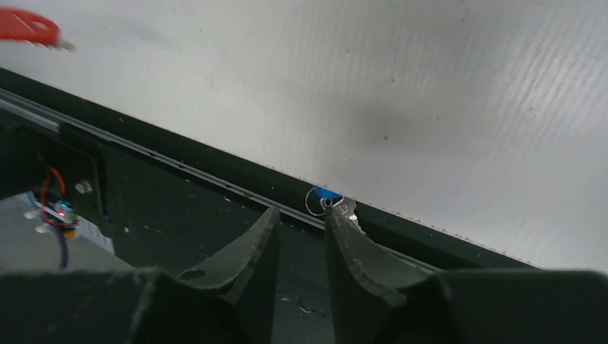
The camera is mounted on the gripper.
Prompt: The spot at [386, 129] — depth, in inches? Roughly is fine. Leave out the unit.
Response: 6

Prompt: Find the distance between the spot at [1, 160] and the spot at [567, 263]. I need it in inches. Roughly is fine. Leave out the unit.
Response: 17

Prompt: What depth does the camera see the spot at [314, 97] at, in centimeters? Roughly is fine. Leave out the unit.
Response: 17

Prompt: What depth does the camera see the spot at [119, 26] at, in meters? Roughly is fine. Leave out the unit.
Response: 0.22

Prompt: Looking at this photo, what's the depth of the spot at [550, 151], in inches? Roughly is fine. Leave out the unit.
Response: 5

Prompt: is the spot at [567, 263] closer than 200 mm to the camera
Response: yep

